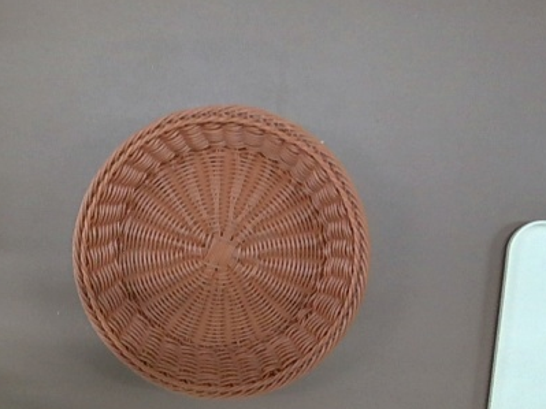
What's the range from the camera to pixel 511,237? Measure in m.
0.604 m

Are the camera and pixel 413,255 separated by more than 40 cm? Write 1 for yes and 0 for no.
1

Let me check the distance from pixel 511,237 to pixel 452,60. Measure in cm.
20.0 cm

